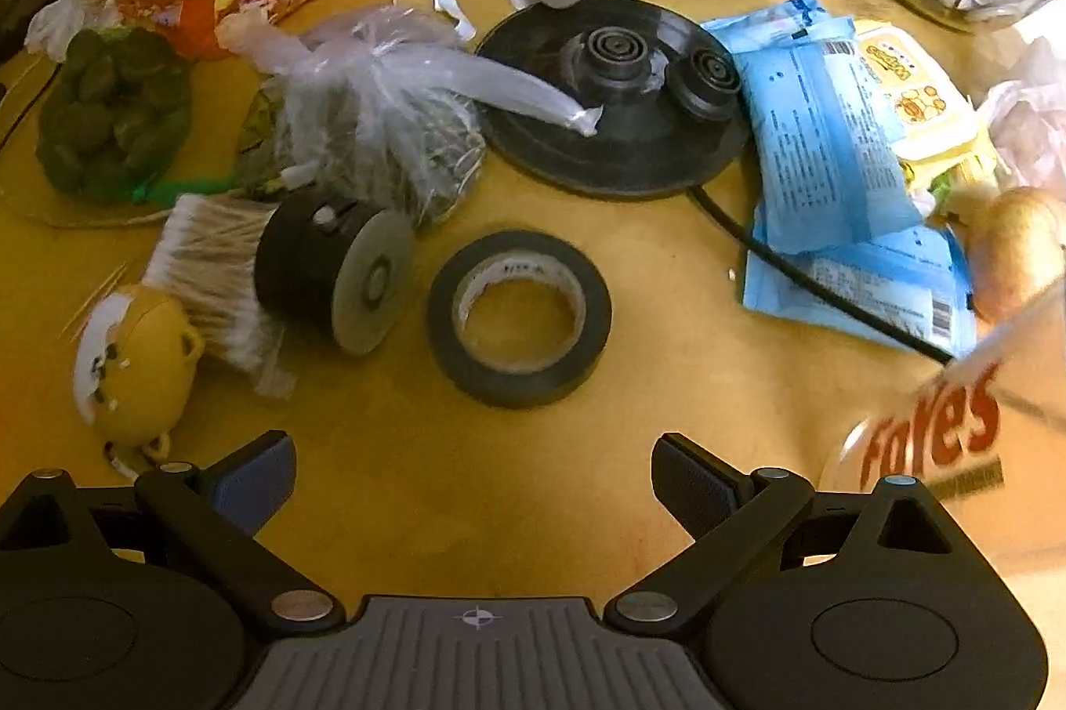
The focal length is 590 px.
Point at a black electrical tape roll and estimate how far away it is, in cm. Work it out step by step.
Location: (497, 257)
Endpoints: (427, 319), (610, 319)
Size in the image = 610 − 427 = 183 px
Actual size ≈ 7.1 cm
Distance = focal length × actual size ÷ size in the image = 590 × 7.1 ÷ 183 = 22.9 cm
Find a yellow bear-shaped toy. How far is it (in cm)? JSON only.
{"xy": [139, 349], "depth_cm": 20.2}
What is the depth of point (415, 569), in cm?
20.4
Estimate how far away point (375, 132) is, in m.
0.244
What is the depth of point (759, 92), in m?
0.251
